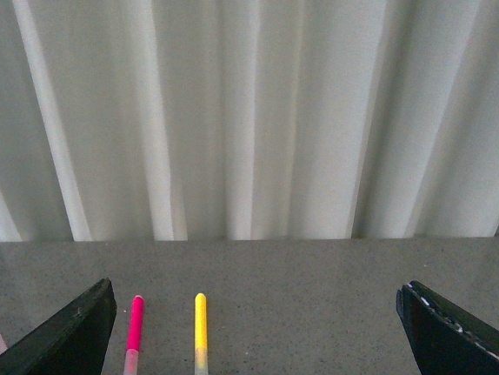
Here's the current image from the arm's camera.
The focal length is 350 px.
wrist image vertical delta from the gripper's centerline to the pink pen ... 28.5cm down
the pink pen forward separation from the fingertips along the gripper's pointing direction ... 25.5cm
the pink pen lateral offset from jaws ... 12.5cm to the left
